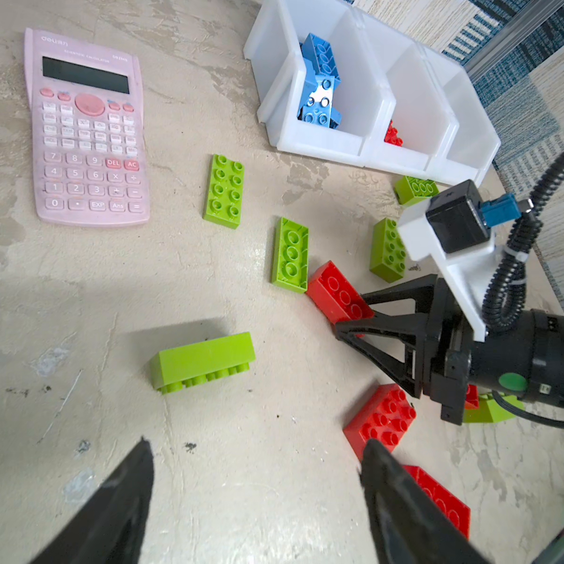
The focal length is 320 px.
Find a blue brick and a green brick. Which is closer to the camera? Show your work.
Blue brick: pixel (317, 48), depth: about 37.2 cm
Green brick: pixel (191, 365), depth: about 19.6 cm
Depths: 19.6 < 37.2
Closer: green brick
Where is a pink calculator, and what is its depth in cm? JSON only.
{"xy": [85, 83], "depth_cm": 25.0}
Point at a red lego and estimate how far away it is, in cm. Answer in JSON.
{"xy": [386, 416], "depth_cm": 26.8}
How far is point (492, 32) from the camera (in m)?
0.650
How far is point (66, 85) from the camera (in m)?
0.242
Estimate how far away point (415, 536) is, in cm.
6.3
